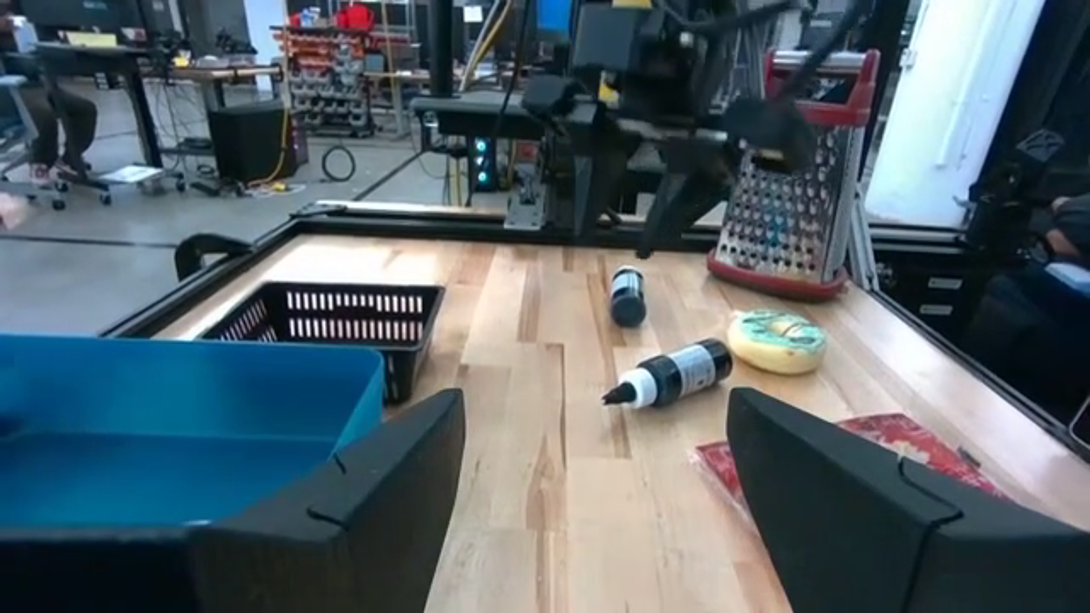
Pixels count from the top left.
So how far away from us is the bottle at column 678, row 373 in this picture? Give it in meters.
0.408m.
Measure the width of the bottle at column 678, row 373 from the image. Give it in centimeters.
3.4cm.
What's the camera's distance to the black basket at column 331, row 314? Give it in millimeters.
469mm.
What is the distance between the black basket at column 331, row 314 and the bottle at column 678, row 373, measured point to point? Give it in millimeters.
291mm.
